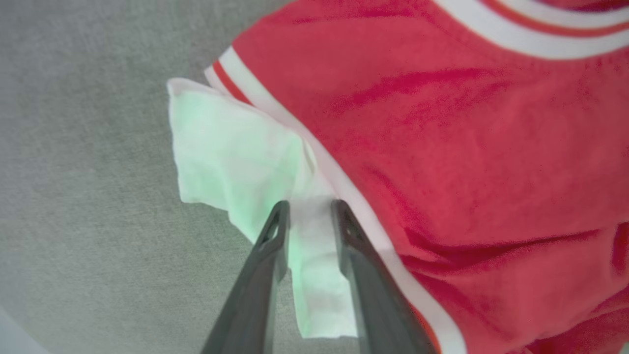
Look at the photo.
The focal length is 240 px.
> Looking at this photo, what's the depth of the spot at pixel x=50, y=118?
11.4 cm
> What is the depth value of the spot at pixel x=176, y=239?
13.7 cm
> How far does the camera sit from the spot at pixel x=220, y=270?
14.7 cm
